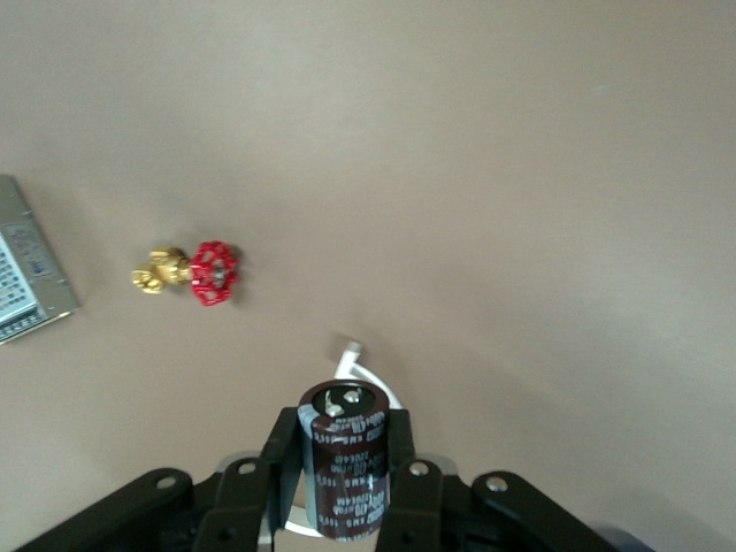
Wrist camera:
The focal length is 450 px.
> Which of the two, the spot at pixel (x=429, y=159) or the spot at pixel (x=100, y=339), is further from the camera?
The spot at pixel (x=100, y=339)
> Depth to the electrolytic capacitor at (x=345, y=464), please.
Around 13.8 cm
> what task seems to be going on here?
picking up a capacitor
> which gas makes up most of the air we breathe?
nitrogen
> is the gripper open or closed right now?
it's closed around an object, with the jaws held apart by it.
> If I'm looking through this camera, how far away is the spot at pixel (x=265, y=29)?
Around 33.4 cm
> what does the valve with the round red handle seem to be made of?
its body looks like brass, with a red painted handle.
